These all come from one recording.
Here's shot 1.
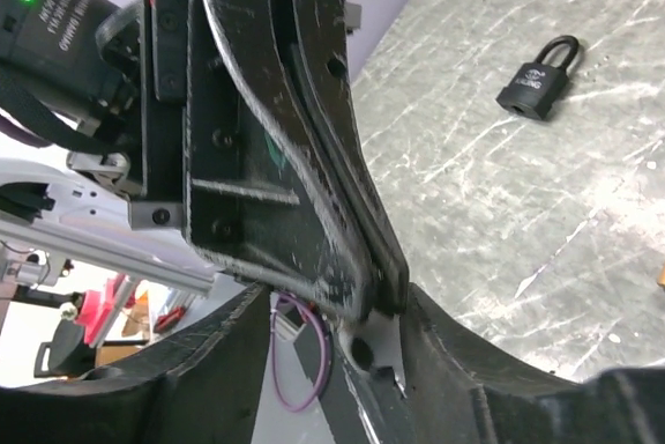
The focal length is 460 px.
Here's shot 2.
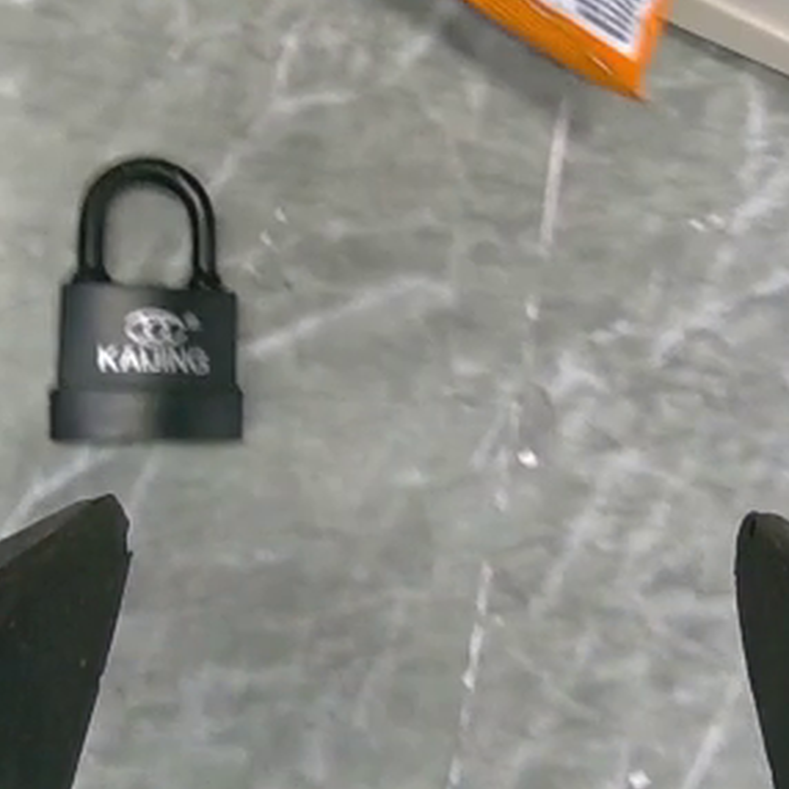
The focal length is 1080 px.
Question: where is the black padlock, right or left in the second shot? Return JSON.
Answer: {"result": "left"}

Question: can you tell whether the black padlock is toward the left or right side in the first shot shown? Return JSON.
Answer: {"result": "right"}

